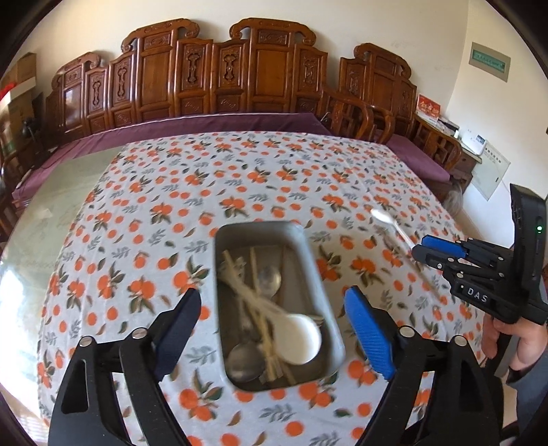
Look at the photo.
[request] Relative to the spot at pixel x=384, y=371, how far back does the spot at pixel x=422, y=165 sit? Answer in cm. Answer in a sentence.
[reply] In this image, the spot at pixel x=422, y=165 is behind the spot at pixel x=384, y=371 by roughly 85.7cm.
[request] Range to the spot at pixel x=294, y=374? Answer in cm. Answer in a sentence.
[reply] From the lens, the spot at pixel x=294, y=374 is about 20.9cm away.
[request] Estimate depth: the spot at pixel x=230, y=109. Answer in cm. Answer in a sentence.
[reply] Along the camera's viewing axis, the spot at pixel x=230, y=109 is 109.7cm out.
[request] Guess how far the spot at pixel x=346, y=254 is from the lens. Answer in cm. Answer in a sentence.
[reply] In this image, the depth of the spot at pixel x=346, y=254 is roughly 33.9cm.
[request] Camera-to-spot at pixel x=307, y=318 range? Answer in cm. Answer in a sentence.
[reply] The camera sees the spot at pixel x=307, y=318 at a depth of 22.5cm.
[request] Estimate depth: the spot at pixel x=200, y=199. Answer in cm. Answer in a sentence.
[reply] Seen from the camera, the spot at pixel x=200, y=199 lies at a depth of 38.9cm.
